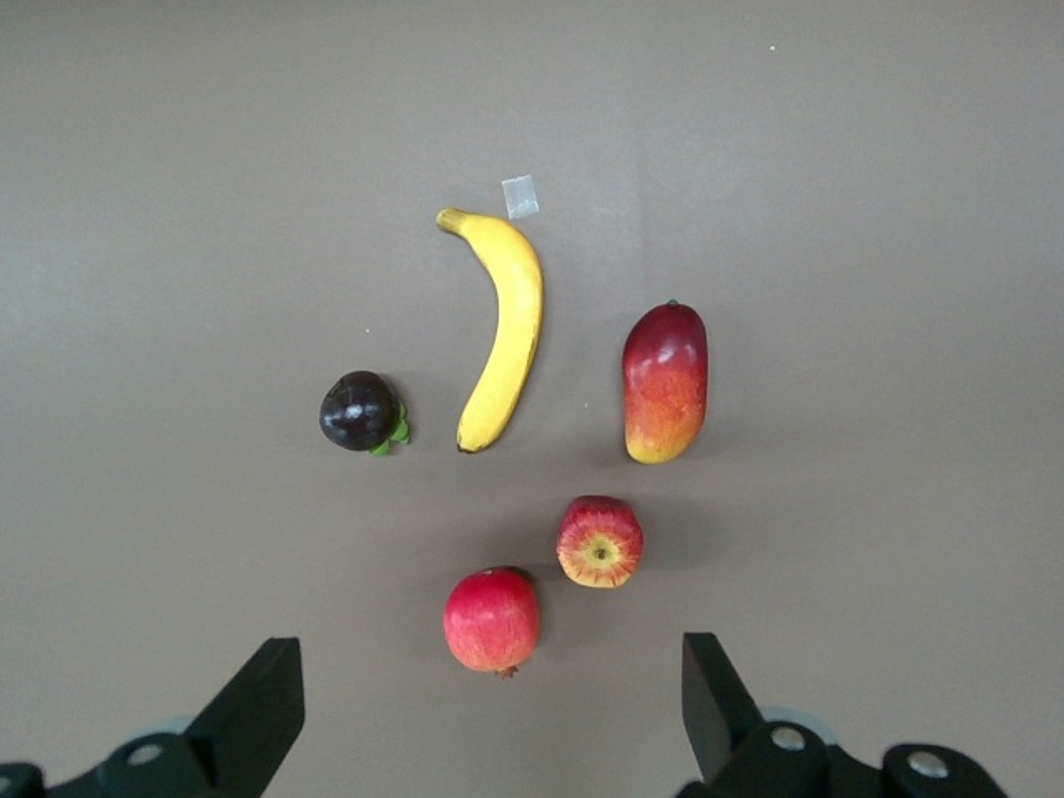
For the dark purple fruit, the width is 0.064 m.
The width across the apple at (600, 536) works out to 0.063 m.
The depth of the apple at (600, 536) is 0.473 m.
